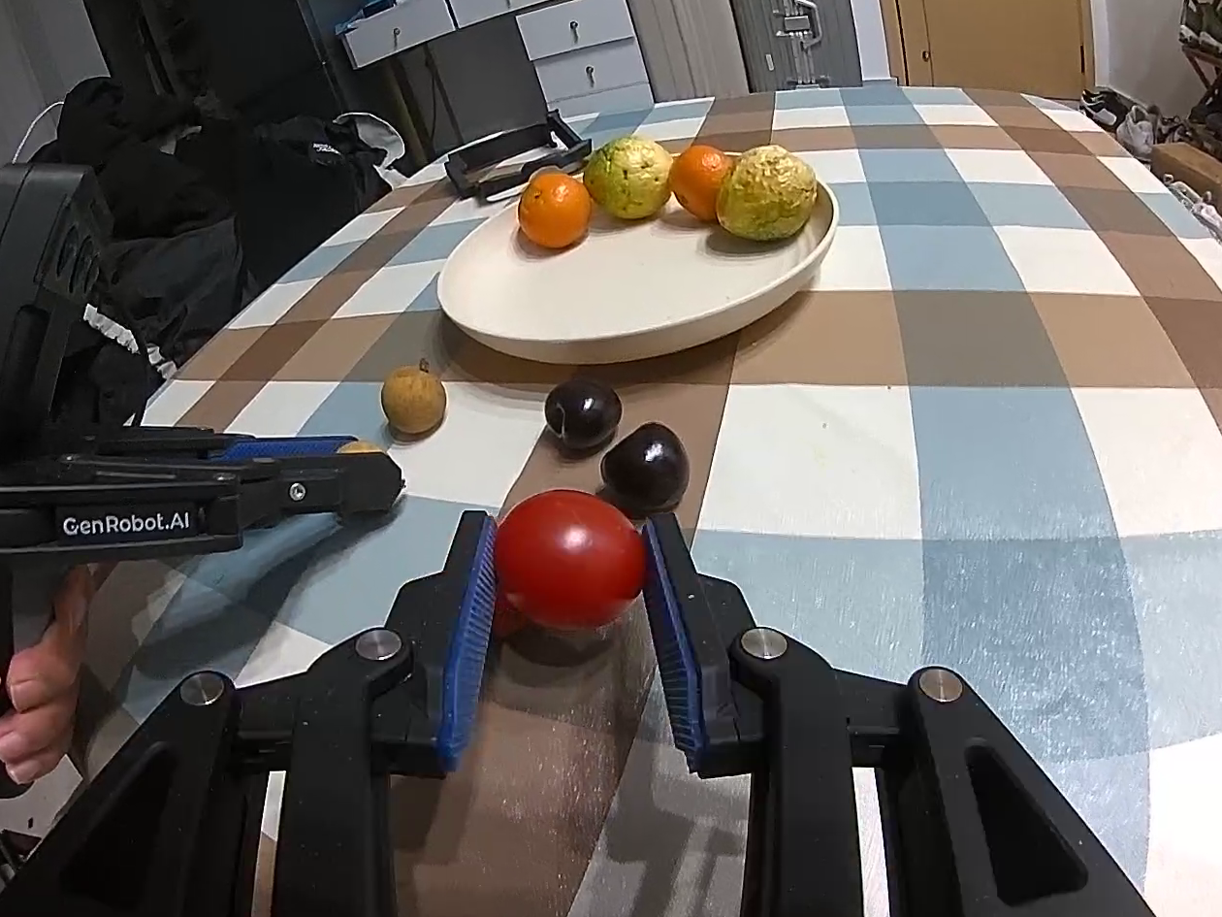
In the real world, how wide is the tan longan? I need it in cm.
2.8 cm
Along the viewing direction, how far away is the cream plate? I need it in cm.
28.1 cm
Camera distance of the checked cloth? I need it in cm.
16.8 cm
